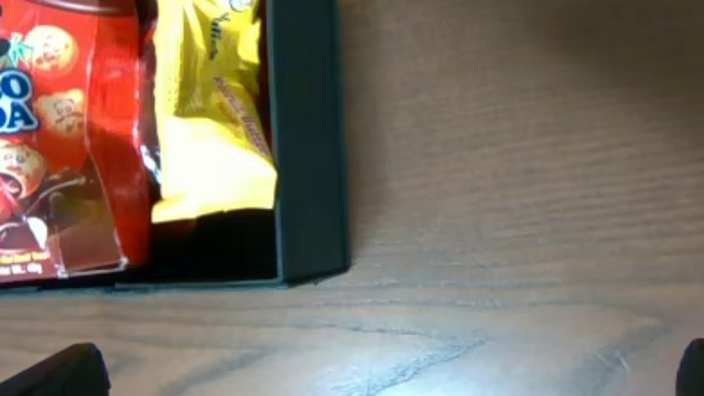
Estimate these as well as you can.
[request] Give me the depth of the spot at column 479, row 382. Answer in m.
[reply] 0.279 metres or so.
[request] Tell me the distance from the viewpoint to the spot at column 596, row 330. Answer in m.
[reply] It's 0.264 metres away.
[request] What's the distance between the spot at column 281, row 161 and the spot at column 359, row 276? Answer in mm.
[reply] My estimate is 94 millimetres.
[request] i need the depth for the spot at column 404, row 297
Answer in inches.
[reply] Its depth is about 11.5 inches.
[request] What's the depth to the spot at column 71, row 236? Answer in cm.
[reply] That's 24.1 centimetres.
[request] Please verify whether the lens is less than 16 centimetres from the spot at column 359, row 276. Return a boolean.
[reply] false
